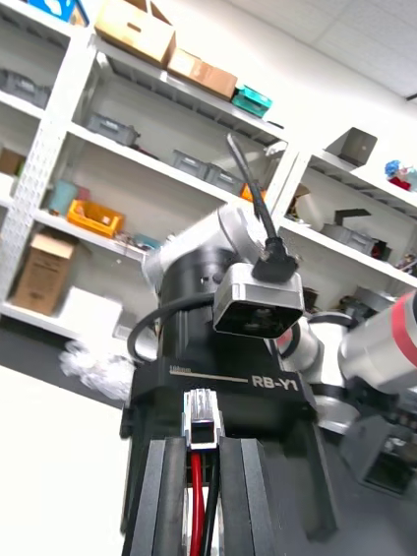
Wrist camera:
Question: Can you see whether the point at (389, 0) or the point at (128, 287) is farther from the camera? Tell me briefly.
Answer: Probably the point at (128, 287).

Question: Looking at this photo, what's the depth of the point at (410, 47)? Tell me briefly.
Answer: Looks like 2.36 m.

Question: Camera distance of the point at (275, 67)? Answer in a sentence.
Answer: It's roughly 2.76 m from the lens.

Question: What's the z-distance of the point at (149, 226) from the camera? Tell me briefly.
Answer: Looks like 2.80 m.

